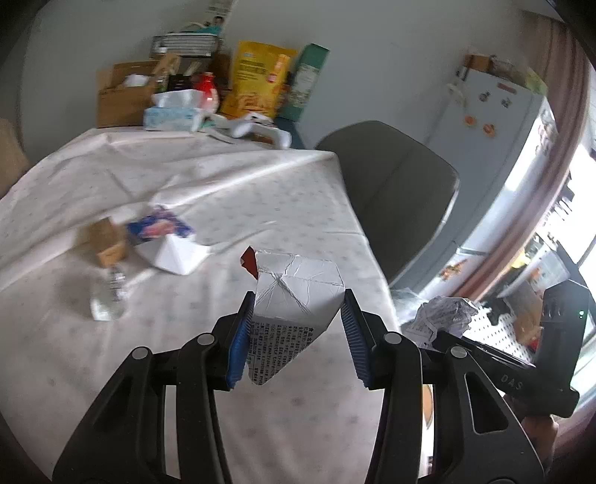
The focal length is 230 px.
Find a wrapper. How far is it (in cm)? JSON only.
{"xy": [168, 242], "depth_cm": 18.5}
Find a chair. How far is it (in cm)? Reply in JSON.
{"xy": [402, 194], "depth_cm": 57.0}
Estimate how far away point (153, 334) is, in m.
0.15
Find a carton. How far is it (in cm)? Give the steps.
Pixel: (294, 294)
Edge pixels: (252, 317), (336, 314)
Span in pixels = √((336 - 252)² + (317 - 314)²) = 84 px
True span ≈ 4.1 cm
Distance = focal length × true span / span in pixels = 230 × 4.1 / 84 = 11.2 cm
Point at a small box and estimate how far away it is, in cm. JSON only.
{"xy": [106, 242], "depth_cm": 16.8}
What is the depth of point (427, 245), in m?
0.47
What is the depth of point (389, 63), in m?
0.76
